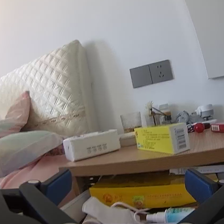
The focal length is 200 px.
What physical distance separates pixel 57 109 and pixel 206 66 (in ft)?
2.09

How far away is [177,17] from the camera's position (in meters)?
0.75

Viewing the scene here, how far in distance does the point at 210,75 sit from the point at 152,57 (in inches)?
10.02

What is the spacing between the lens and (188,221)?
5.7 centimetres

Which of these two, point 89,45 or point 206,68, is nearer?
point 206,68

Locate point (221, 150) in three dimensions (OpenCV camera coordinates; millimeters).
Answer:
(185, 65, 296)

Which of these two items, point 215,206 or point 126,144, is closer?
point 215,206

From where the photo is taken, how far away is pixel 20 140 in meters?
0.58

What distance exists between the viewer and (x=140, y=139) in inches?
18.23

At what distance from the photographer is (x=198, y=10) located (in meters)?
0.69

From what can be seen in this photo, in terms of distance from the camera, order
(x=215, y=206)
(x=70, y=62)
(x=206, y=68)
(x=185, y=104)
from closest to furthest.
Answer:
1. (x=215, y=206)
2. (x=206, y=68)
3. (x=185, y=104)
4. (x=70, y=62)

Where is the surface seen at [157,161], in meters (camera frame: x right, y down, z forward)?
(0.082, 0.090, 0.346)

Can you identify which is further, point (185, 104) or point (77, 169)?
point (185, 104)

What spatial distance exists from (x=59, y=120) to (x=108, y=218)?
0.55m

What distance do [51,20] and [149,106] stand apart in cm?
76.1

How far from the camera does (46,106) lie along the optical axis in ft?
2.81

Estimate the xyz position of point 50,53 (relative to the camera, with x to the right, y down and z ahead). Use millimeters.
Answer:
(-297, -279, 888)

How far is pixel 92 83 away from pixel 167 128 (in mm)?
628

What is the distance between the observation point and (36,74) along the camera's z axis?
89.8cm

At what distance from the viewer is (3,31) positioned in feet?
3.94

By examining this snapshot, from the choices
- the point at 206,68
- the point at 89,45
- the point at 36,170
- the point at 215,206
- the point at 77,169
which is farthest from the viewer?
the point at 89,45

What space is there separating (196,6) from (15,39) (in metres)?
1.08

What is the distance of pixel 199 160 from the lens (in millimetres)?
314
